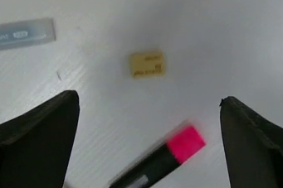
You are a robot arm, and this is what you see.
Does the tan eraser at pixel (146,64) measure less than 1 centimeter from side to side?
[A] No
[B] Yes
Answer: [A] No
